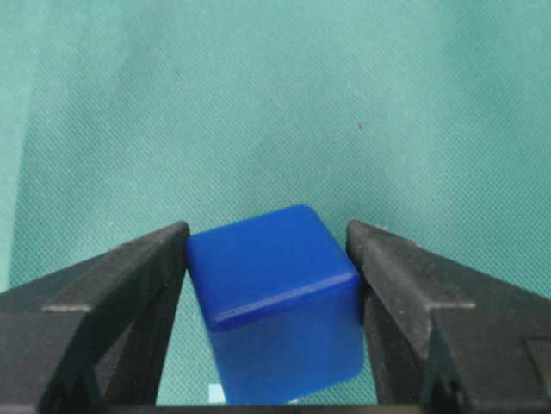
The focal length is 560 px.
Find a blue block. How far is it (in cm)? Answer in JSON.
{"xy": [278, 286], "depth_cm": 11.4}
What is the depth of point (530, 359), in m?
0.079
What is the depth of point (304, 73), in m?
0.219
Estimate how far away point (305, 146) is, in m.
0.212
